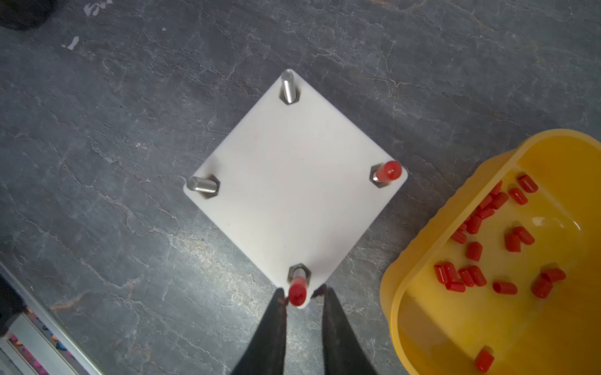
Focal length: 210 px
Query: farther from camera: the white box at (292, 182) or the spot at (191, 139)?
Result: the spot at (191, 139)
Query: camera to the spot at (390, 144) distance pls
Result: approx. 25.0 cm
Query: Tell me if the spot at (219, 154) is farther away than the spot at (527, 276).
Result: no
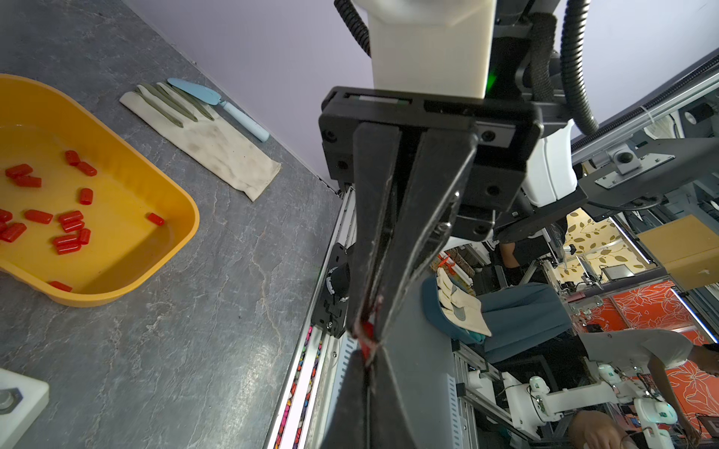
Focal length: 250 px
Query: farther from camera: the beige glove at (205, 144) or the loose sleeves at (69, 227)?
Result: the beige glove
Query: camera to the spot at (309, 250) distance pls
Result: approx. 55.1 cm
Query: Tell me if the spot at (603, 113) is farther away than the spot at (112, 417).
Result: yes
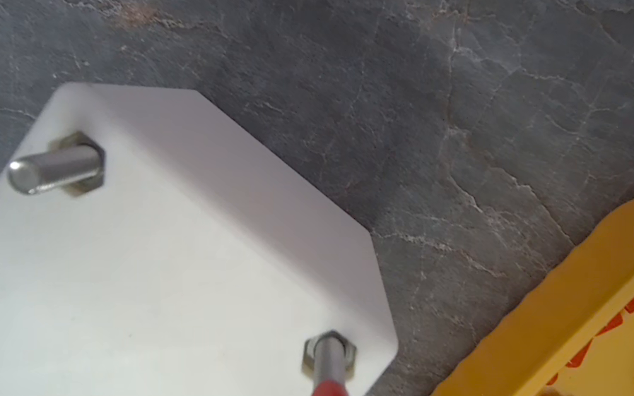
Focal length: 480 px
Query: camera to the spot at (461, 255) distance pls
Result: approx. 23.5 cm
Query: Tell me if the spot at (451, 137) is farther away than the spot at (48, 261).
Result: yes
